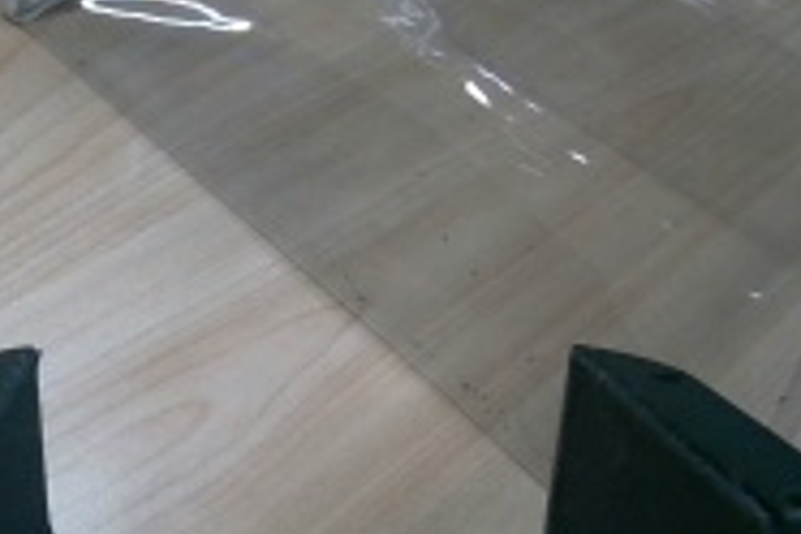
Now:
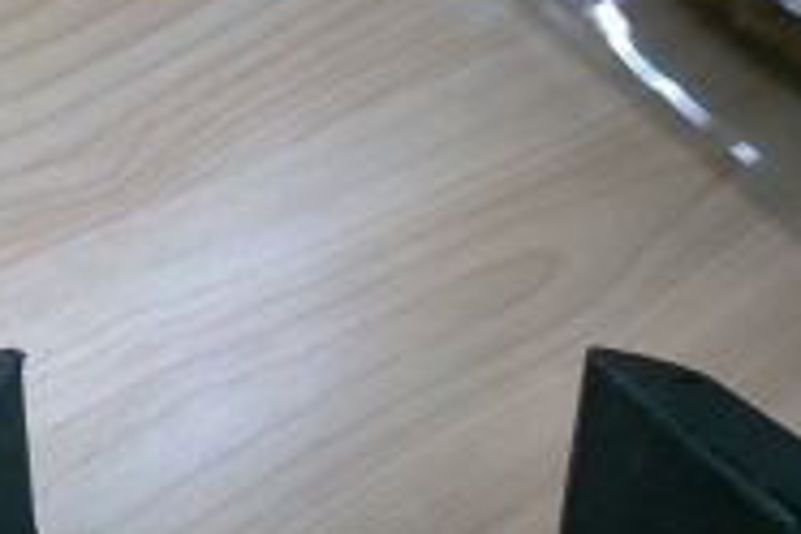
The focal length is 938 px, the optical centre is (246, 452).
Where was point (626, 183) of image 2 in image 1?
[272, 330]
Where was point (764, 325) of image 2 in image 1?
[381, 447]
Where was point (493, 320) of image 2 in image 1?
[145, 469]
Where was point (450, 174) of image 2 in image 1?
[117, 337]
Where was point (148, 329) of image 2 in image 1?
out of view
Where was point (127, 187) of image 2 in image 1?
out of view
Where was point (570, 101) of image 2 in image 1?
[229, 259]
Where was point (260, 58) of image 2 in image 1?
out of view
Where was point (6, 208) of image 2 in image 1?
out of view
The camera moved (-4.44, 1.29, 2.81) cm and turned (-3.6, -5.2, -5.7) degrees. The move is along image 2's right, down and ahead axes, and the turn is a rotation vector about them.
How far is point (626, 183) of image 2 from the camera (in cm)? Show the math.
In image 1: (272, 330)
Lens distortion: small
Corrected for the turn = (272, 330) rotated by (3.6, 5.2, 5.7) degrees = (373, 276)
Shift in x = 373 − 626 = -253 px
Pixels from centre = 373 − 246 = 127 px
Depth = (focal length × move right − pixels from centre × move ahead) ÷ shift = (938 × (-4.44) − 127 × 2.81) ÷ (-253) = (-4164.72 − 356.87) ÷ (-253) = -4521.59 ÷ (-253) = 17.9 cm
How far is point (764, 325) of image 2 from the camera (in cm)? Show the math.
In image 1: (381, 447)
Lens distortion: small
Corrected for the turn = (381, 447) rotated by (3.6, 5.2, 5.7) degrees = (472, 405)
Shift in x = 472 − 764 = -292 px
Pixels from centre = 472 − 246 = 226 px
Depth = (focal length × move right − pixels from centre × move ahead) ÷ shift = (938 × (-4.44) − 226 × 2.81) ÷ (-292) = (-4164.72 − 635.06) ÷ (-292) = -4799.78 ÷ (-292) = 16.4 cm
